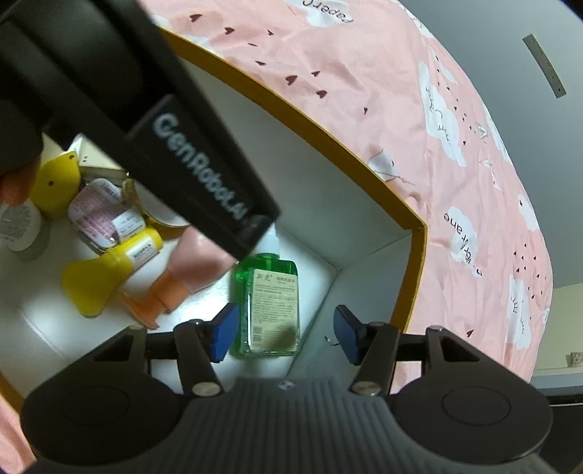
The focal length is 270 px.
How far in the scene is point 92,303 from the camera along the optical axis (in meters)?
0.146

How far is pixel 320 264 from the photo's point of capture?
0.253 meters

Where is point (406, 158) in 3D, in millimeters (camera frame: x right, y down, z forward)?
(175, -129, 362)

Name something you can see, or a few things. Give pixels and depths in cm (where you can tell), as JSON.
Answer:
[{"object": "pink-labelled jar", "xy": [102, 215], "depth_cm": 16.8}, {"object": "green spray bottle", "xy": [270, 310], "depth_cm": 19.5}, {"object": "grey pot", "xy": [22, 230]}, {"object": "yellow bottle", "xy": [109, 274], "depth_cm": 15.6}]

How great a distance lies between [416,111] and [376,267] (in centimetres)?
34.5

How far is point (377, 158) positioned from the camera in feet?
0.899

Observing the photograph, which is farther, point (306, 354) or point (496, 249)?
point (496, 249)

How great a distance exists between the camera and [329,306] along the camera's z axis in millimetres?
228

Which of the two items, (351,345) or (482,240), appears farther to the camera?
(482,240)

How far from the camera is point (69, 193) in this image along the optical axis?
15.9 cm

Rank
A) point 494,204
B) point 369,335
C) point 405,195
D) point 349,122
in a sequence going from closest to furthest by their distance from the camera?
point 369,335 → point 349,122 → point 405,195 → point 494,204

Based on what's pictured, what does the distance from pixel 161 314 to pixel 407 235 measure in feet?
0.622

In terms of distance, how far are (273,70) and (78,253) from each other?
24.9cm

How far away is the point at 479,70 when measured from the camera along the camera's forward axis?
1028 millimetres

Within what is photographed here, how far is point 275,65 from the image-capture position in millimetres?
244

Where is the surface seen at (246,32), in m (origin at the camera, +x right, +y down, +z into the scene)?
(-0.050, -0.254, 0.248)

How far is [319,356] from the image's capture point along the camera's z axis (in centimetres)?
18.4

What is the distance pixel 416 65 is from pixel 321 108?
12.23 inches
